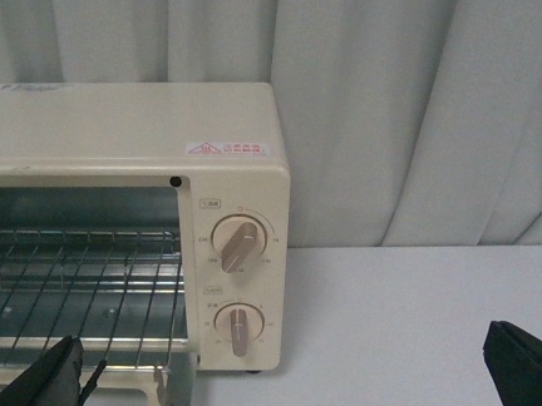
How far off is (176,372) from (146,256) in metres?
0.142

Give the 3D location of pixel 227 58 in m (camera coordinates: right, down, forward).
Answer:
(-0.041, -0.136, 0.474)

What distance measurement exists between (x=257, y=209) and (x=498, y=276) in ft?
1.229

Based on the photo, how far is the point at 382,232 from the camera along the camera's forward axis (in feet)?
1.977

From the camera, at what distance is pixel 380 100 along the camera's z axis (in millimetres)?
512

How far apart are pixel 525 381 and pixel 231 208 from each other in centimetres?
24.3

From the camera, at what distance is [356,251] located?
0.606 meters

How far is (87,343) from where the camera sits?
36.2 cm

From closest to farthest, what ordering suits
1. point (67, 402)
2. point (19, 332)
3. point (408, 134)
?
point (67, 402) → point (19, 332) → point (408, 134)

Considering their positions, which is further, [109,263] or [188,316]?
[109,263]

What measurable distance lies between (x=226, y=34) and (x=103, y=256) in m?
0.240

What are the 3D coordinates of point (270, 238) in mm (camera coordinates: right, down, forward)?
(-1, 24, 334)

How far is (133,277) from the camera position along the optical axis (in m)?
0.456

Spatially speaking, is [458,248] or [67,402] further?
[458,248]

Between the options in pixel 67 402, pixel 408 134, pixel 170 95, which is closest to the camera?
pixel 67 402

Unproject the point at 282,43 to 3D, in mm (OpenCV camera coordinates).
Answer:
(10, -145, 463)

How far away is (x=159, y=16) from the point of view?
1.476 ft

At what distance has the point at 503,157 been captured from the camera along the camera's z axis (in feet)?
1.752

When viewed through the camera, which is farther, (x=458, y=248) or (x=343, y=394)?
(x=458, y=248)

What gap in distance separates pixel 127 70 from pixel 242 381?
0.986 feet

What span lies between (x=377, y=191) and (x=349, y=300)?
127 millimetres

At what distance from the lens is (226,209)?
0.322m

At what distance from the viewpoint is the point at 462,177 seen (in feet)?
1.798
